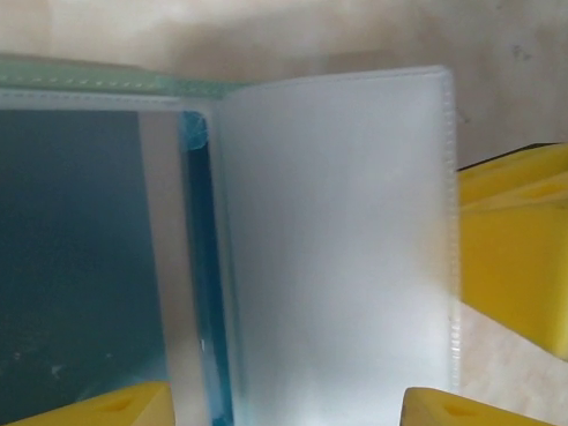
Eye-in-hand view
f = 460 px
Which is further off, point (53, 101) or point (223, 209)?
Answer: Point (223, 209), by depth.
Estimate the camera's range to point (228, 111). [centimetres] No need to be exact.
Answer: 11 cm from the camera.
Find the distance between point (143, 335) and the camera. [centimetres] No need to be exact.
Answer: About 11 cm from the camera.
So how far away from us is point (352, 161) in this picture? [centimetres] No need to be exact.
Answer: The depth is 10 cm.
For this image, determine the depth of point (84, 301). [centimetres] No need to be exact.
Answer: The depth is 10 cm.
